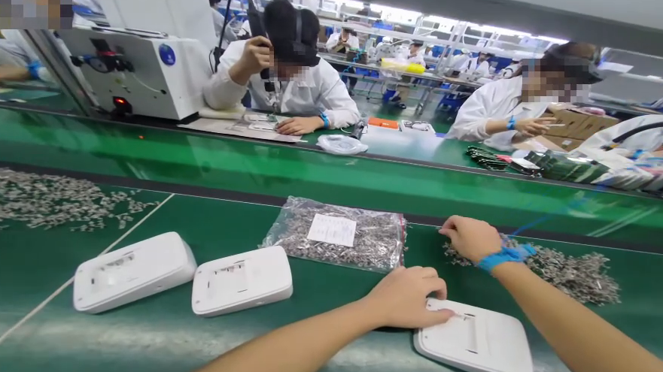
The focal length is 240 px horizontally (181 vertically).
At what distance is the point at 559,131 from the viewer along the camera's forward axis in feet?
8.975

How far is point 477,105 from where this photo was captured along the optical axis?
106.9 cm

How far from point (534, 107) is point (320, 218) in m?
1.308

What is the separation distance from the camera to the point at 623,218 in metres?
0.922

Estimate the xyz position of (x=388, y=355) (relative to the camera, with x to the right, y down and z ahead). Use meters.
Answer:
(0.072, 0.285, 0.273)

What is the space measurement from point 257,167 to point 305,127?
1.167 feet

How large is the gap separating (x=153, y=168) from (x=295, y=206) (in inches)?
31.27

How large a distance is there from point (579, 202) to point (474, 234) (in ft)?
3.526

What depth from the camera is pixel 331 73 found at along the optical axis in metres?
0.963

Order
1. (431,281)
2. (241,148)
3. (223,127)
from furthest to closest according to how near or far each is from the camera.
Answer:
(241,148) > (223,127) > (431,281)

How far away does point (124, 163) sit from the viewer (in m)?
0.944

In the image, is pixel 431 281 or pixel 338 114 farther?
pixel 338 114

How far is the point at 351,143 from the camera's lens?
805 mm

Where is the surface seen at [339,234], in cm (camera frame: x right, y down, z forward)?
(1.6, 11.4, 41.3)

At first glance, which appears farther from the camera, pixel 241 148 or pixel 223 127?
pixel 241 148

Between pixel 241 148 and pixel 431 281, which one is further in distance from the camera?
pixel 241 148

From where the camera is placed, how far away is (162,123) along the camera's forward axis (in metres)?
0.835

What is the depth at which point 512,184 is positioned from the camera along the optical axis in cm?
105.3

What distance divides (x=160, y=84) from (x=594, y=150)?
1611mm

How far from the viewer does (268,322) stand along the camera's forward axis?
304mm

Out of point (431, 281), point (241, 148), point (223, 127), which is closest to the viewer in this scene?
point (431, 281)

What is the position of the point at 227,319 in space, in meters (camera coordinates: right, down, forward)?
(-0.135, 0.233, 0.301)

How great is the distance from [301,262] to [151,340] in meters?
0.212
